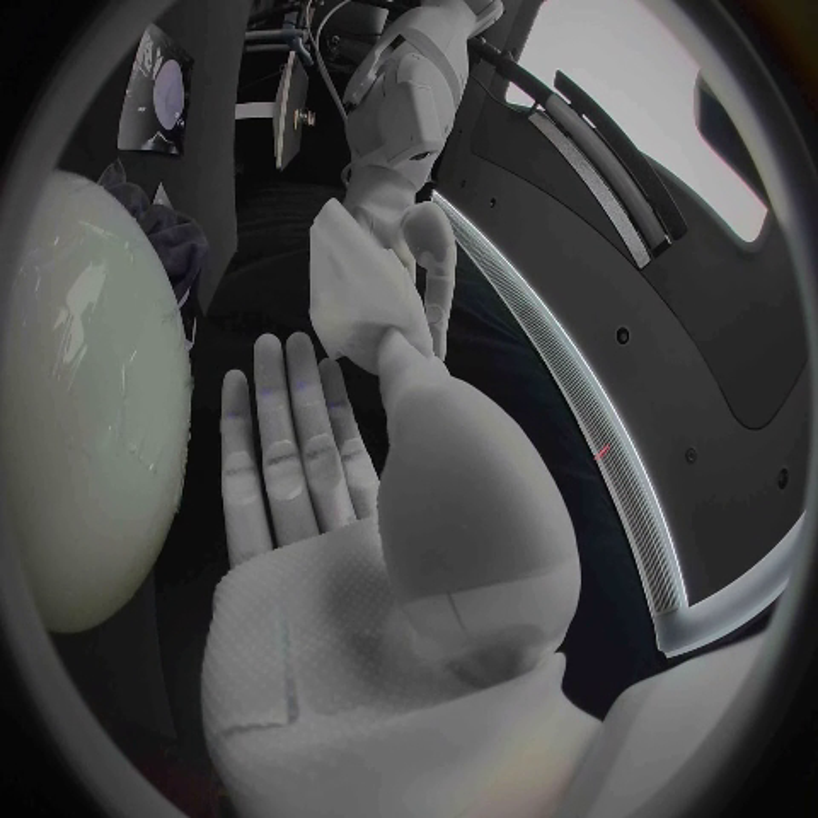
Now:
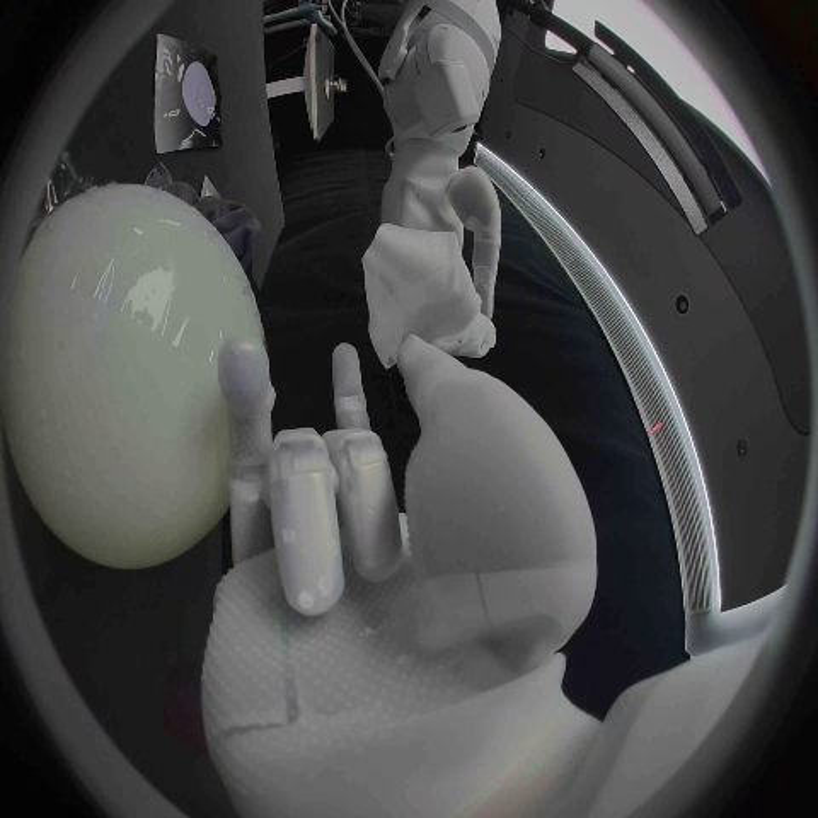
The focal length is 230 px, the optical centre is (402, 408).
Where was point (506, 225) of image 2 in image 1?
[459, 269]
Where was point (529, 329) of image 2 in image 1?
[477, 369]
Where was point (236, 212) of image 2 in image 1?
[184, 225]
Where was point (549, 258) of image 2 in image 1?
[497, 301]
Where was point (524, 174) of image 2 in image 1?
[475, 222]
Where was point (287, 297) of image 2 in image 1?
[235, 327]
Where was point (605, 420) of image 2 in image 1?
[554, 451]
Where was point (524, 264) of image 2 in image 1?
[474, 307]
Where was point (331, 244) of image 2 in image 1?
[284, 277]
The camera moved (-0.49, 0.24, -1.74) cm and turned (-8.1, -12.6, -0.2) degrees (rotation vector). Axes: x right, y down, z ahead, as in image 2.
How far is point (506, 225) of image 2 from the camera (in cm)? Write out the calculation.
In image 1: (459, 269)
Lens distortion: too large to triangulate
Depth: about 128.8 cm
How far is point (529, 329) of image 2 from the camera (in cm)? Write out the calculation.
In image 1: (477, 369)
Lens distortion: too large to triangulate
Depth: about 92.4 cm
